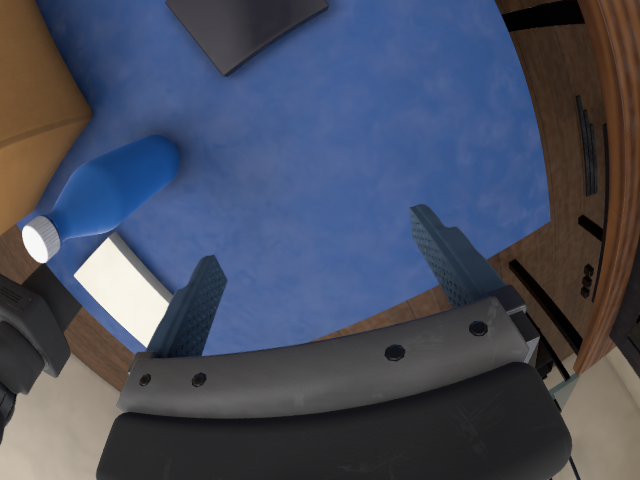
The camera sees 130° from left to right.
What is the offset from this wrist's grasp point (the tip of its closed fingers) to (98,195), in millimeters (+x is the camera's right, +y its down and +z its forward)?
(-178, -40, 27)

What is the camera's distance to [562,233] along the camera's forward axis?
1.246 metres

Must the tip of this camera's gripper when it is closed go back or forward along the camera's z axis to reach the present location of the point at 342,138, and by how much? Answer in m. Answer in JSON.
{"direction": "forward", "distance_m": 0.166}

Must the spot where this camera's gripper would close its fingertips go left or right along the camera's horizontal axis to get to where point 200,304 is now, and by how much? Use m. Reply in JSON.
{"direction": "left", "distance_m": 0.054}

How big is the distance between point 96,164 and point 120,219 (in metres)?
0.056

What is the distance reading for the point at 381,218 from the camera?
37.5 centimetres

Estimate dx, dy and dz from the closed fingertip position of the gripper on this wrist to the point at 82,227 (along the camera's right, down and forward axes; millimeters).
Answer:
(-188, -14, 18)

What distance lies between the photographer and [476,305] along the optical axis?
2.46 inches

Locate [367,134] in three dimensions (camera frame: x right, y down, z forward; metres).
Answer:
(0.057, -0.126, 0.318)

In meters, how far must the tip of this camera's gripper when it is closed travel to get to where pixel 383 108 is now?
0.230

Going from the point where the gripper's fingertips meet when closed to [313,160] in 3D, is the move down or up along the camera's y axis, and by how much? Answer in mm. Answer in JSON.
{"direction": "up", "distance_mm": 99}

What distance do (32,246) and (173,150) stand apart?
0.210 metres

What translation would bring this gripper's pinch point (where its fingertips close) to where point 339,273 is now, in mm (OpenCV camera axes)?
(33, 46, 264)

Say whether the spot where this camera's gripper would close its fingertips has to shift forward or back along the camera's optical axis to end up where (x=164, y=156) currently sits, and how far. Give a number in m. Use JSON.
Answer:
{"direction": "forward", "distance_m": 0.127}

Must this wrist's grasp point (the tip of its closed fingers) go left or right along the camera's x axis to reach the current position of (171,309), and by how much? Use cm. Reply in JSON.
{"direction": "left", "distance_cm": 6.5}

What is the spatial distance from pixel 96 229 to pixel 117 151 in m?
0.085

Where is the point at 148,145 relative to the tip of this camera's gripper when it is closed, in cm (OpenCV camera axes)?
(-18.6, -10.8, 10.8)

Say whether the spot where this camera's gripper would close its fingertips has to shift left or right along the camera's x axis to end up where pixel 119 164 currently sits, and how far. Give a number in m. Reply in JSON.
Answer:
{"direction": "left", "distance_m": 0.180}

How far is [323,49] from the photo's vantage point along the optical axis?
0.874 ft

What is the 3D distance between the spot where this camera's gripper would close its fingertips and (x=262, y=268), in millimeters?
270
